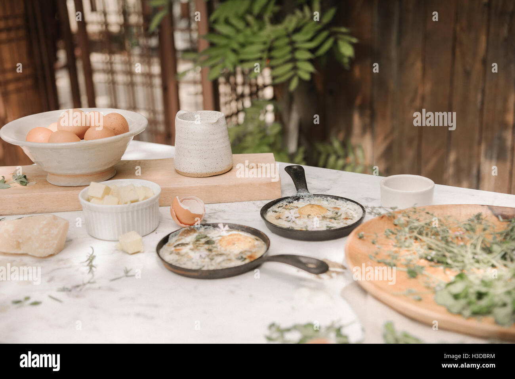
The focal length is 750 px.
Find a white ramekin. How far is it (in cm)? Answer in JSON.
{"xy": [122, 213], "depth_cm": 91.0}
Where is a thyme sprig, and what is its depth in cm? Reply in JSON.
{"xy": [89, 272], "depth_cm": 86.0}
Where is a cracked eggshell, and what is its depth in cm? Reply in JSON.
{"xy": [187, 210], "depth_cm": 93.5}
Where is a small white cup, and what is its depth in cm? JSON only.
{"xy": [406, 191], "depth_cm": 96.4}
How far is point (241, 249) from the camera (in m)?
0.862
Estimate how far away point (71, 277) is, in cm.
85.4
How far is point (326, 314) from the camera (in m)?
0.773
